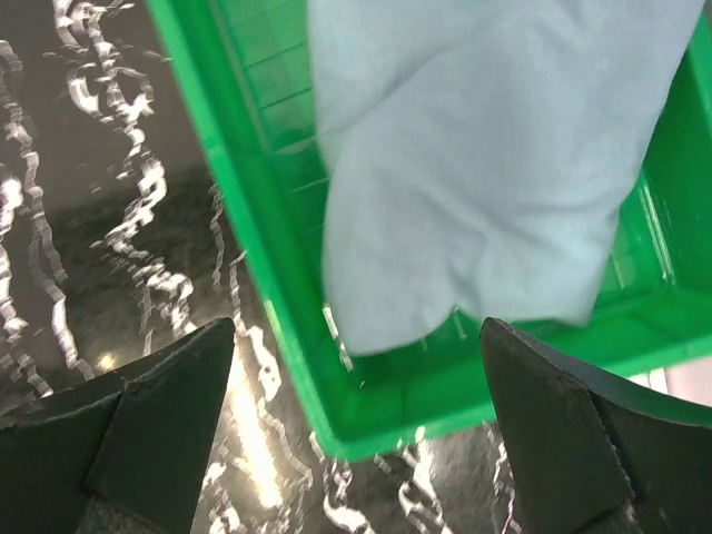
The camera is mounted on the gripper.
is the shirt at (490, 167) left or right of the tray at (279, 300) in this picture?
right
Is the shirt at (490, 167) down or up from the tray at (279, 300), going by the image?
up
